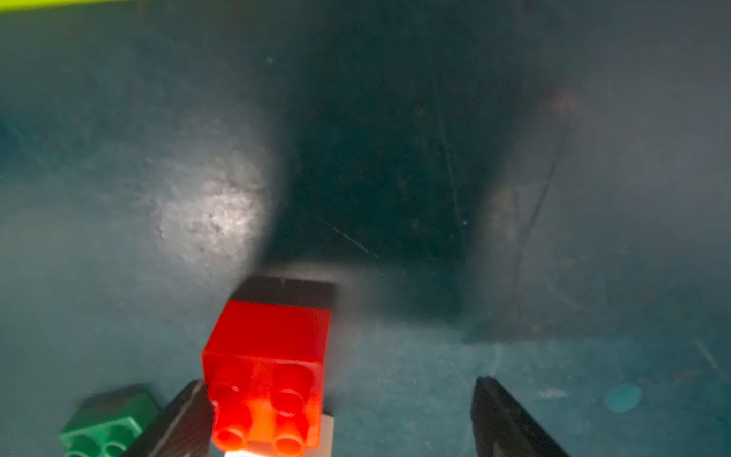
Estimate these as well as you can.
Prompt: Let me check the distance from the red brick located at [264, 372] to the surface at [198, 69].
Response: 71 mm.

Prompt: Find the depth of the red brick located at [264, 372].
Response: 94 mm.

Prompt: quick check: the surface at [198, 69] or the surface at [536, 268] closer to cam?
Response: The surface at [198, 69].

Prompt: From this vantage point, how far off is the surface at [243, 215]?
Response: 94 mm.

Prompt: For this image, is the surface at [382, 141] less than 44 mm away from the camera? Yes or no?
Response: No.

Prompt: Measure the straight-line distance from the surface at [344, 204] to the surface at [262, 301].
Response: 39 mm.

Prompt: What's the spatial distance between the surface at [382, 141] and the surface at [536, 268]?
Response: 54 mm.

